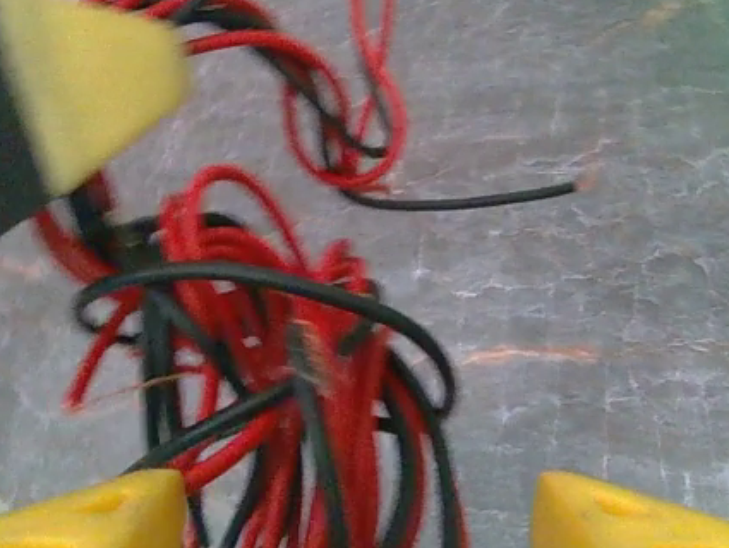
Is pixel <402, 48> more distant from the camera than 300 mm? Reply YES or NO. YES
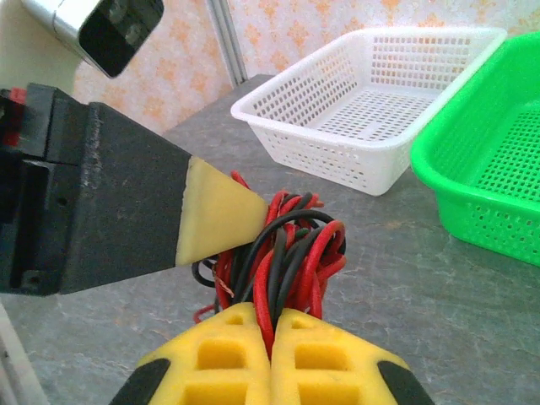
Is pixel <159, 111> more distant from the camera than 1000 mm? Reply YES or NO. NO
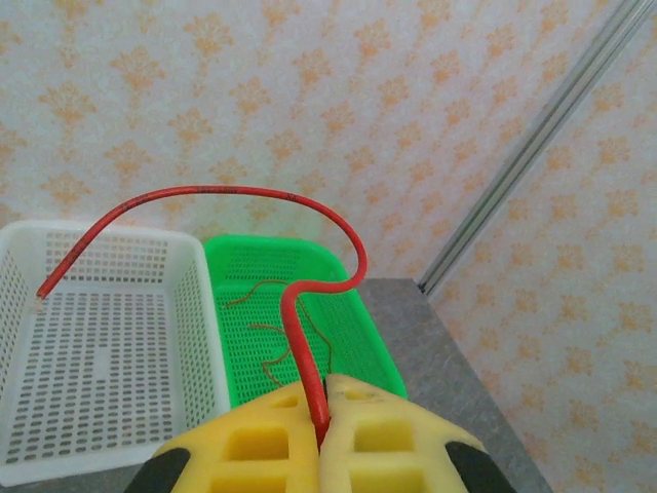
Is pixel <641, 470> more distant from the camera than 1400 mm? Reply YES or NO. NO
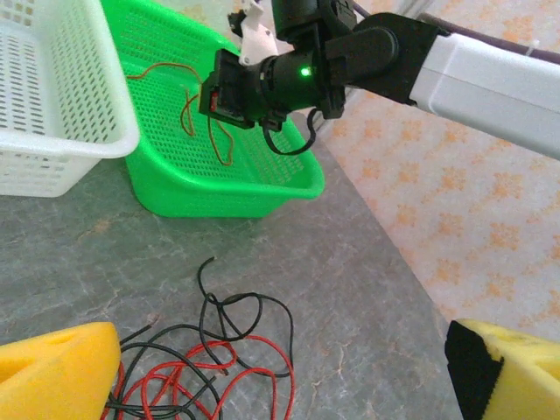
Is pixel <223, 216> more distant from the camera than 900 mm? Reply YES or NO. NO
